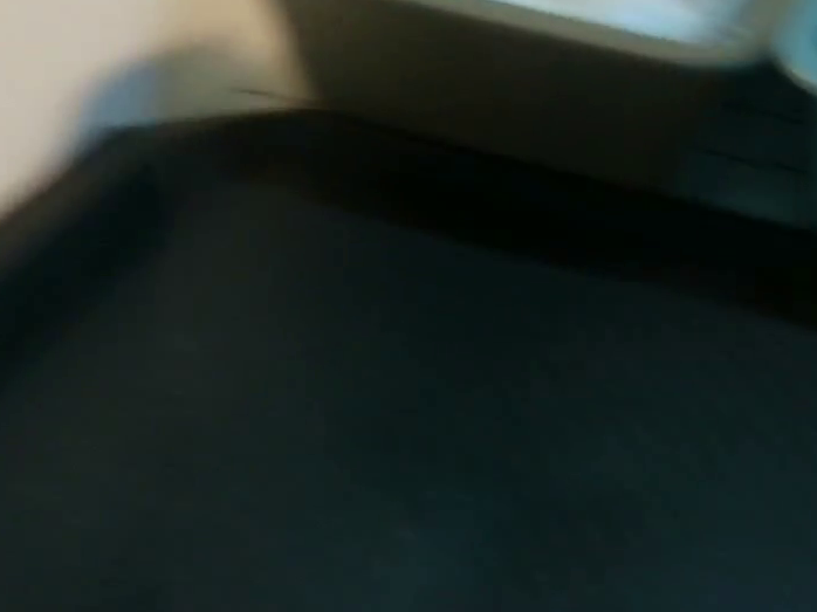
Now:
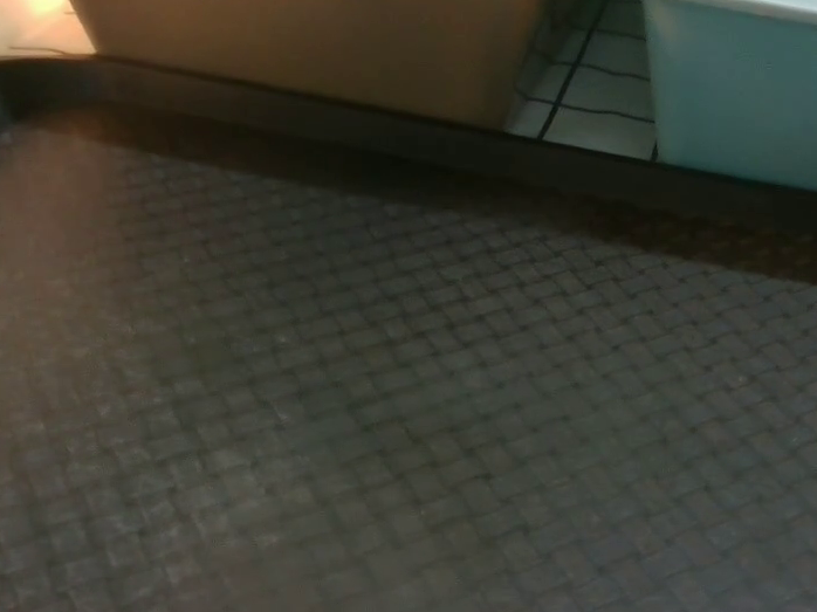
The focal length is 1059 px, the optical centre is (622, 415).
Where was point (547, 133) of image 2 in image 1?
[708, 194]
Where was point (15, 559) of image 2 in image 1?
[227, 608]
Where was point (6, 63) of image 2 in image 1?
[228, 131]
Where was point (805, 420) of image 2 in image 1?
out of view
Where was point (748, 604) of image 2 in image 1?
out of view
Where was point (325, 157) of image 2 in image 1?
[500, 221]
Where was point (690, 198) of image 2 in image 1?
out of view
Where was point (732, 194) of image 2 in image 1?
out of view
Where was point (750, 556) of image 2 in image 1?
out of view
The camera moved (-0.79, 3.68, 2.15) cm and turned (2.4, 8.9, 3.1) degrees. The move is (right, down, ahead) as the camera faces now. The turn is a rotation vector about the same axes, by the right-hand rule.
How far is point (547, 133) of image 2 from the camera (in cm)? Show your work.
Match in image 1: (708, 194)
Lens distortion: small
Corrected for the turn = (708, 194) rotated by (-2.4, -8.9, -3.1) degrees = (532, 240)
Parallax in y = 240 - 133 = 107 px
Pixels from centre = 240 - 415 = -175 px
Depth = (focal length × move down - pixels from centre × move ahead) / parallax = (1059 × 3.68 - (-175) × 2.15) / 107 = (3897.12 - (-376.25)) / 107 = 4273.37 / 107 = 39.9 cm
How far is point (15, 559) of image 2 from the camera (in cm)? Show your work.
Match in image 1: (227, 608)
Lens distortion: small
Corrected for the turn = (227, 608) rotated by (-2.4, -8.9, -3.1) degrees = (35, 698)
Parallax in y = 698 - 559 = 139 px
Pixels from centre = 698 - 415 = 283 px
Depth = (focal length × move down - pixels from centre × move ahead) / parallax = (1059 × 3.68 - 283 × 2.15) / 139 = (3897.12 - 608.45) / 139 = 3288.67 / 139 = 23.7 cm
